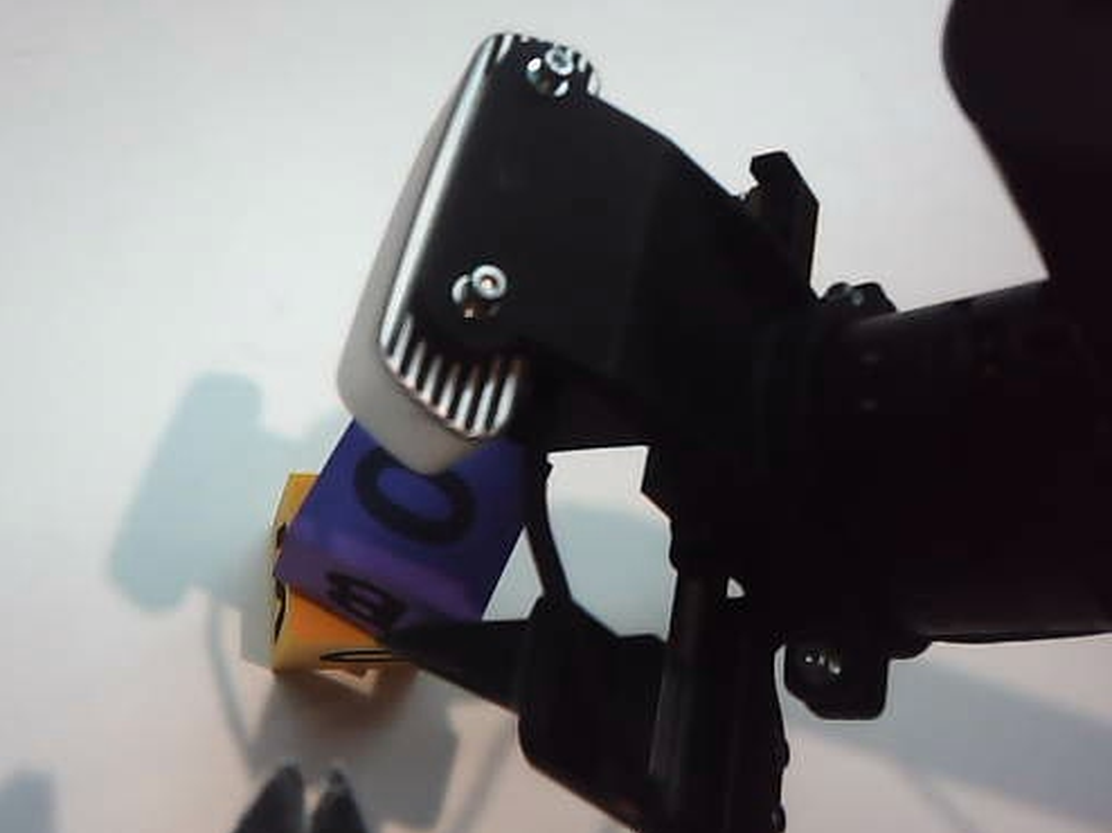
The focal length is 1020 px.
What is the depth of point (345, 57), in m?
0.45
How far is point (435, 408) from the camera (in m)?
0.15
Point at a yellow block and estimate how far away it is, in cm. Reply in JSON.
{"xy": [314, 638], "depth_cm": 29.2}
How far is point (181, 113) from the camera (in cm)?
41.6
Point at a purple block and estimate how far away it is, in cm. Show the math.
Location: (388, 543)
Edge pixels: (320, 476), (503, 567)
Size in the image = sqrt((503 - 320)**2 + (567 - 476)**2) = 204 px
Real size ~ 5.1 cm
Depth = focal length * real size / size in the image = 1020 * 5.1 / 204 = 25.5 cm
